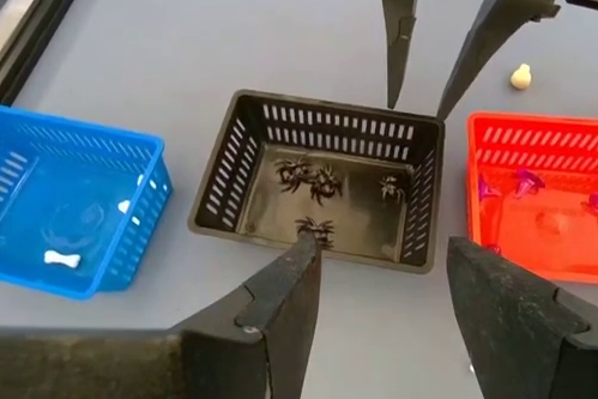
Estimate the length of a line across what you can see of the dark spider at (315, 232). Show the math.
Real size ≈ 2.6 cm
Edge pixels: (297, 229), (330, 235)
Apparent size = sqrt((330 - 297)^2 + (235 - 229)^2) = 34 px
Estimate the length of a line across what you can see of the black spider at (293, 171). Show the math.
Real size ≈ 2.6 cm
Edge pixels: (292, 159), (295, 190)
Apparent size = sqrt((295 - 292)^2 + (190 - 159)^2) = 31 px
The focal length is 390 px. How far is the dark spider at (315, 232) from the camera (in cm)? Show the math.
Distance from the camera = focal length * real size / apparent size = 390 * 2.6 / 34 = 29.8 cm
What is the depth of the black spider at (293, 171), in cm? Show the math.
Distance from the camera = focal length * real size / apparent size = 390 * 2.6 / 31 = 32.7 cm
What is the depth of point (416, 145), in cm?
29.5
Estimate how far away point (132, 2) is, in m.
0.401
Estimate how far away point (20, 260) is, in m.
0.286
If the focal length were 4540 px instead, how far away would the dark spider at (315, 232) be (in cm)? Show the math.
Distance from the camera = focal length * real size / apparent size = 4540 * 2.6 / 34 = 347.2 cm
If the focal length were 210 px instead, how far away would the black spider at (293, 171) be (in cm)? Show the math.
Distance from the camera = focal length * real size / apparent size = 210 * 2.6 / 31 = 17.6 cm
